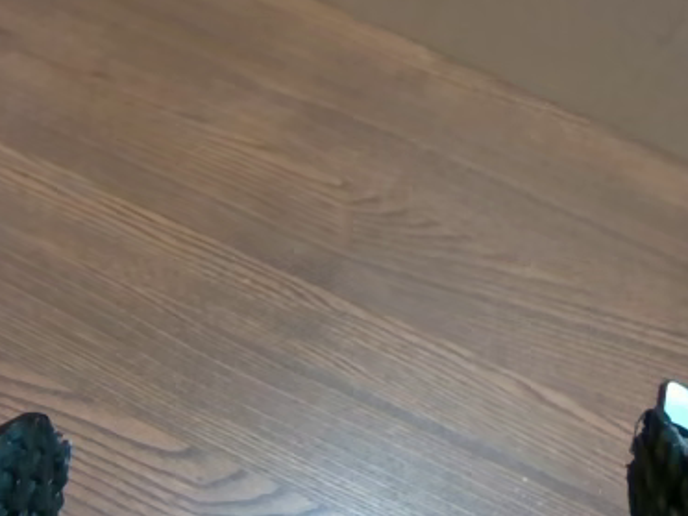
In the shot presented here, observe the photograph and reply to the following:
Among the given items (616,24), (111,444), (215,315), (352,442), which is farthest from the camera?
(616,24)

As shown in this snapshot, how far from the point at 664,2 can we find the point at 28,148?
0.64 metres

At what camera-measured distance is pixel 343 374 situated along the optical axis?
486 mm

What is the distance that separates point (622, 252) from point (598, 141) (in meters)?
0.16

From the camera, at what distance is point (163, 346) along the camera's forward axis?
46.7cm

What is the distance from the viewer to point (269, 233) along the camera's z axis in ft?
1.78

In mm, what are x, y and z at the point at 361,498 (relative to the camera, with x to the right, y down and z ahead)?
(13, 173, 440)

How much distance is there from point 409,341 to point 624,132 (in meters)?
0.42

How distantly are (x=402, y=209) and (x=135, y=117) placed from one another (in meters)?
0.27

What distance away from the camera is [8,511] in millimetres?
86

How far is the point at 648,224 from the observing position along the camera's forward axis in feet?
2.14

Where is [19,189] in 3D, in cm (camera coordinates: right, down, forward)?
(-27.5, -5.8, 51.1)

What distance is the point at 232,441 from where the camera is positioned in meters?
0.44

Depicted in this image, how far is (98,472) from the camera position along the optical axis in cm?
41.2

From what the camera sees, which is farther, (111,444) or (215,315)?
(215,315)

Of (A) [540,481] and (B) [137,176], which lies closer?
(A) [540,481]

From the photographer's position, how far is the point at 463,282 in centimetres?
55.8

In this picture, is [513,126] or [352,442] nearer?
[352,442]

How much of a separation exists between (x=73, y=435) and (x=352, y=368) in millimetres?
209

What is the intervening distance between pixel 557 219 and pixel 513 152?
94mm

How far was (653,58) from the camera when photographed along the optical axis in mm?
647

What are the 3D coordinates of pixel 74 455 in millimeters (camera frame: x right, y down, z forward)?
(-182, 134, 414)

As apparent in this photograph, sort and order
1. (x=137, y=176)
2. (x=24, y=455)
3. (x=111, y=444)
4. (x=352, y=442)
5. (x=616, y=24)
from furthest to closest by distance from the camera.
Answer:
(x=616, y=24) → (x=137, y=176) → (x=352, y=442) → (x=111, y=444) → (x=24, y=455)
